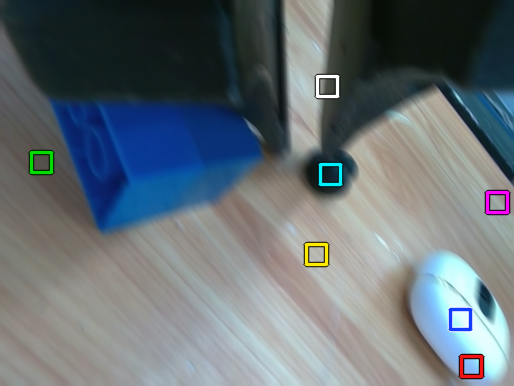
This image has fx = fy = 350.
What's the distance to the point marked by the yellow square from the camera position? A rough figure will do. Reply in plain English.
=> The camera sees the point marked by the yellow square at a depth of 14 cm.
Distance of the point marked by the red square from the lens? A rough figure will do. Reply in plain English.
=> Along the camera's viewing axis, the point marked by the red square is 13 cm out.
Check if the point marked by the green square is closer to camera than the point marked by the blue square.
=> yes
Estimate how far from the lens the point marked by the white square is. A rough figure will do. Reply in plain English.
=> Seen from the camera, the point marked by the white square lies at a depth of 14 cm.
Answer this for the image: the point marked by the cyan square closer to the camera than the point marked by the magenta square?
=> yes
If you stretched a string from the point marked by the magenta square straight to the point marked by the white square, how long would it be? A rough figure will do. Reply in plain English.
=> The straight-line distance between the point marked by the magenta square and the point marked by the white square is 22 cm.
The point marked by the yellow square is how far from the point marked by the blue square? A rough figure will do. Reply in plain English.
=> The segment joining the point marked by the blue square and the point marked by the yellow square has a length of 6 cm.
